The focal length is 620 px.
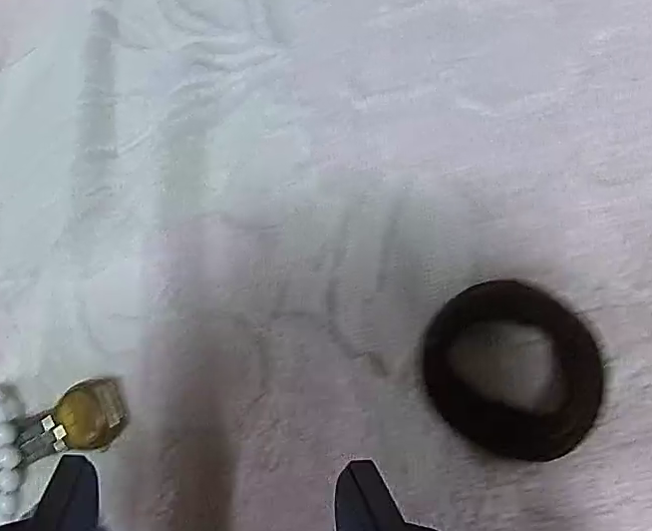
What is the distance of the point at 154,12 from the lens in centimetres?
32.6

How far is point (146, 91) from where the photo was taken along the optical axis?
28.3cm

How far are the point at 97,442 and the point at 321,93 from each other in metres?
0.15

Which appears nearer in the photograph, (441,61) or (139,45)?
(441,61)

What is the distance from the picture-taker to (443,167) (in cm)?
18.0

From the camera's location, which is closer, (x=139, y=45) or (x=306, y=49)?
(x=306, y=49)

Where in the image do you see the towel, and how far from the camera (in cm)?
(497, 57), 18.9 cm

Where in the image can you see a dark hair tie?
(512, 371)

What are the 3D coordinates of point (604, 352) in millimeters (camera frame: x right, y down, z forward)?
(68, 20, 137)

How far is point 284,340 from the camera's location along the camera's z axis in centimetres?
17.9

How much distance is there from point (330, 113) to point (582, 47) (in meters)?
0.09

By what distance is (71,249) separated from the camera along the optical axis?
0.25 m

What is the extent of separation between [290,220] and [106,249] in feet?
0.28

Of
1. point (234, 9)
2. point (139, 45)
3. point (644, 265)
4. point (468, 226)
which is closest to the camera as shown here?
point (644, 265)

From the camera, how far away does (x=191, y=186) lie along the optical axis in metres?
0.23

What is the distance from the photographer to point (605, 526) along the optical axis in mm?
119

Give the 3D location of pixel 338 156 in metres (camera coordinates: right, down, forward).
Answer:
(0.005, -0.036, 0.199)

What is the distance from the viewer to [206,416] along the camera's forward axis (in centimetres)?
17.9

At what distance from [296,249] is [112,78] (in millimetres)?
189
